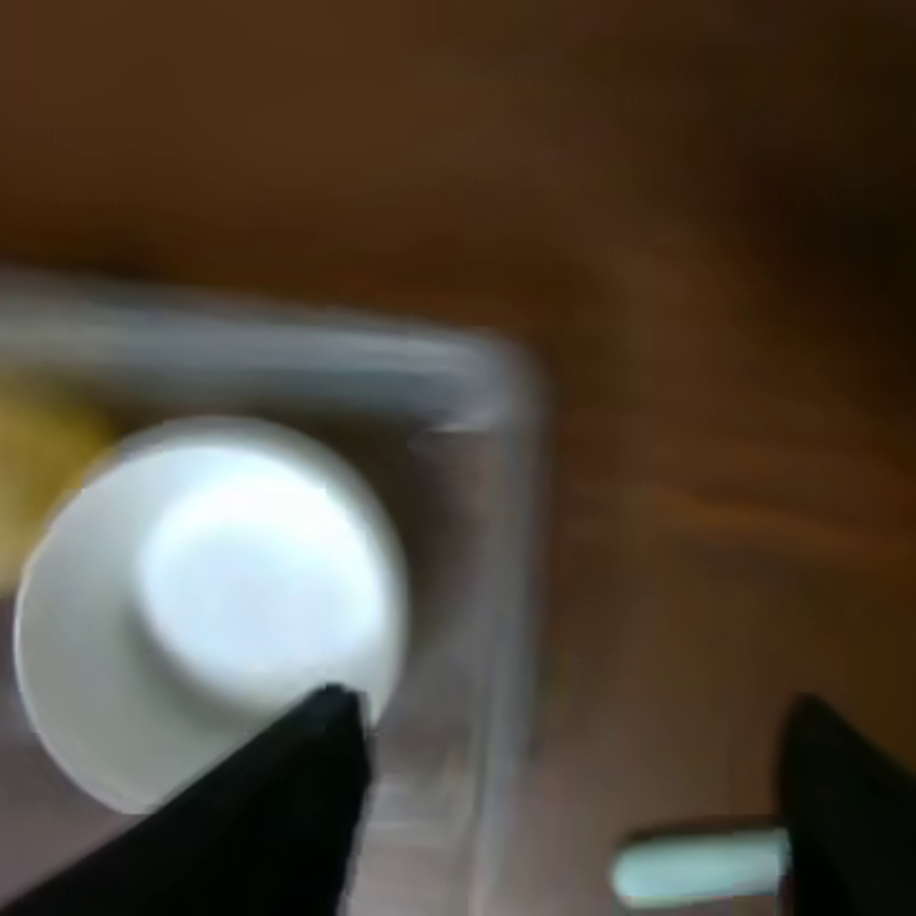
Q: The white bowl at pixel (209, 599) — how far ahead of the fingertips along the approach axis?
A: Close to 7.0 in.
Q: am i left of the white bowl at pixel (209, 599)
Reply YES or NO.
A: NO
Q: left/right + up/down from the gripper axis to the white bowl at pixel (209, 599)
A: Move the gripper 5.1 in left and 4.0 in down.
